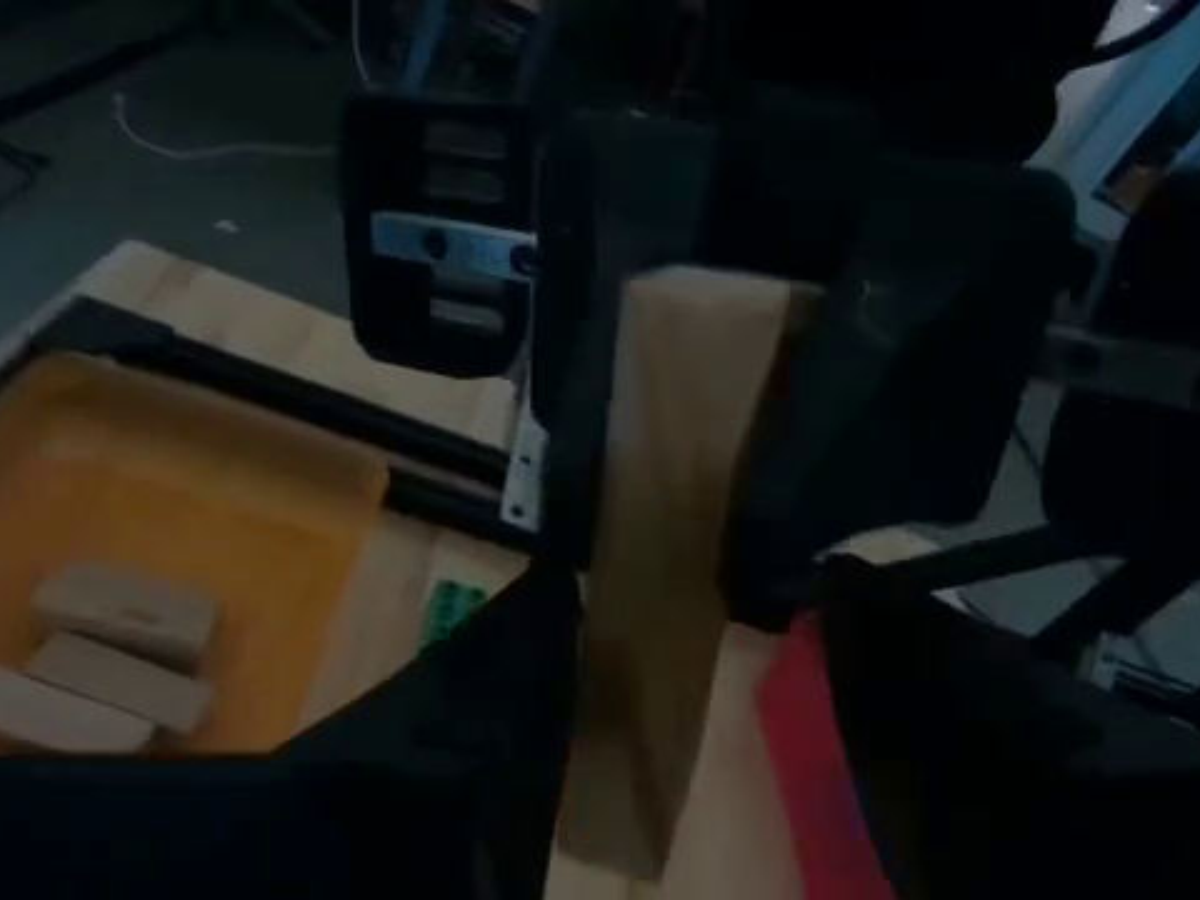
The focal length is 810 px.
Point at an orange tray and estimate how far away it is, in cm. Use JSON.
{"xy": [116, 466], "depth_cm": 46.1}
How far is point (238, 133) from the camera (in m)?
2.476
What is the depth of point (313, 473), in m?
0.485
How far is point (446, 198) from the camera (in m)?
0.164
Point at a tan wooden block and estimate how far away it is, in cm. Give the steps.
Pixel: (76, 663)
Opposite edges: (37, 650), (203, 713)
Apparent size = √((203 − 37)² + (713 − 650)²) = 178 px
True size ≈ 7.8 cm
Distance = focal length × true size / apparent size = 810 × 7.8 / 178 = 35.5 cm
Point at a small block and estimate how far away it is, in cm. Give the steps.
Pixel: (106, 601)
Opposite edges: (45, 582), (208, 637)
Apparent size = √((208 − 45)² + (637 − 582)²) = 172 px
True size ≈ 7.8 cm
Distance = focal length × true size / apparent size = 810 × 7.8 / 172 = 36.7 cm
